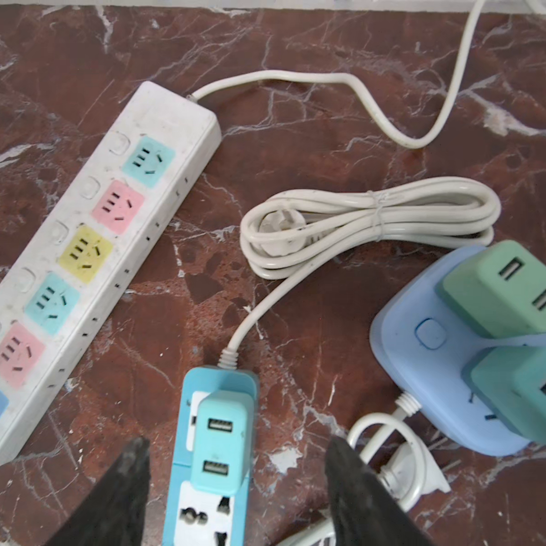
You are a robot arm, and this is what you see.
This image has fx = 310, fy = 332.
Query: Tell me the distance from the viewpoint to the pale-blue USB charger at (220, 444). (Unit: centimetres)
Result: 15.1
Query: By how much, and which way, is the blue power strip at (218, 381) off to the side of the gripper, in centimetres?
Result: left: 0.8
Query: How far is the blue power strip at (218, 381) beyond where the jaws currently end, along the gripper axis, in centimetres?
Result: 8.9
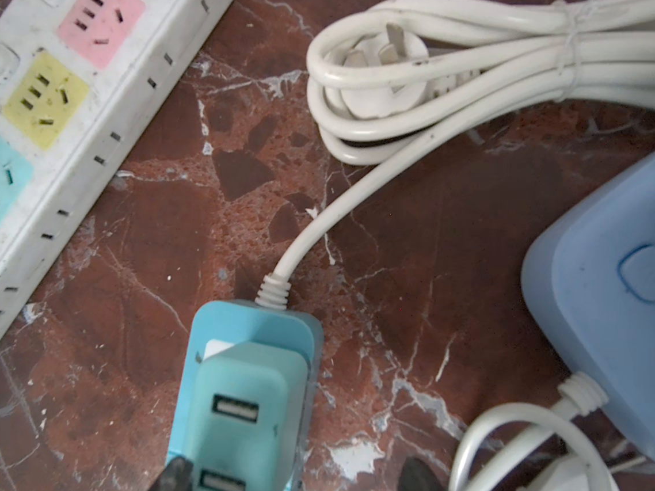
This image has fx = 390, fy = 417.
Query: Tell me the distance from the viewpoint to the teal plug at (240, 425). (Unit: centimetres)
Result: 10.0
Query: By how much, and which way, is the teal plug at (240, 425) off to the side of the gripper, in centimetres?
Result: left: 1.2
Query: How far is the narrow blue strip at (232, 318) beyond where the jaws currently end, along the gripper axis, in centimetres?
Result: 6.2
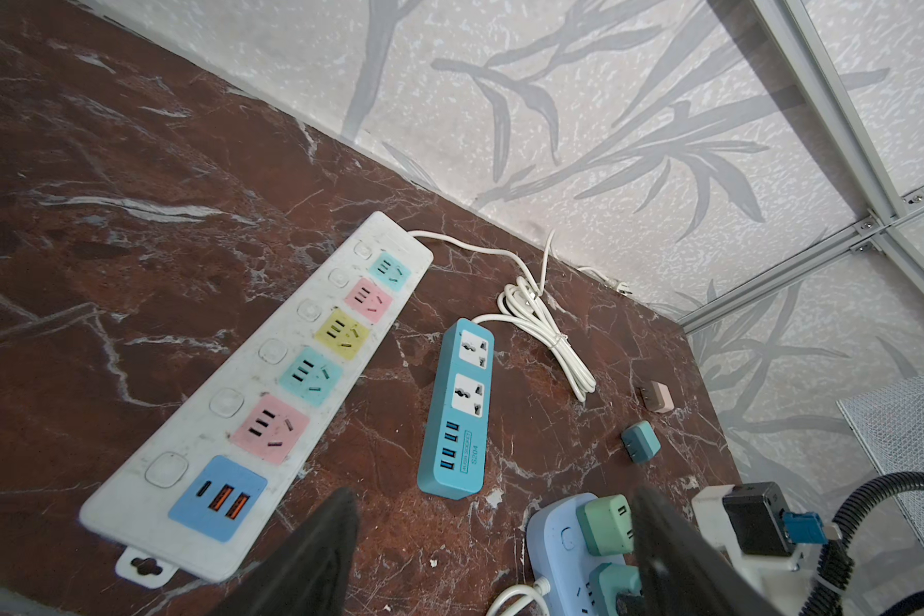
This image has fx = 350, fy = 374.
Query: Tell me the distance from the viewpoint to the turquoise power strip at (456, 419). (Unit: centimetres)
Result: 31.9
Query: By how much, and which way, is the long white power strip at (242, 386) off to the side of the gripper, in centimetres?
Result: left: 16.8
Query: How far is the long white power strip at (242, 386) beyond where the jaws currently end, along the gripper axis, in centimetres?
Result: 12.8
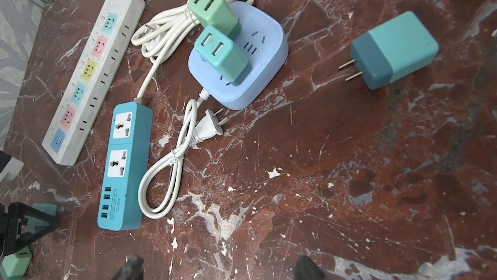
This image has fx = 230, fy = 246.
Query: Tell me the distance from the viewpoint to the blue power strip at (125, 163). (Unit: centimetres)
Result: 29.9
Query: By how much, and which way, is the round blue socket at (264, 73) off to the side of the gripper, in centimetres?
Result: right: 5.3
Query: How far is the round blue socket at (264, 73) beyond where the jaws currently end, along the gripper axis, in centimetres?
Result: 17.6
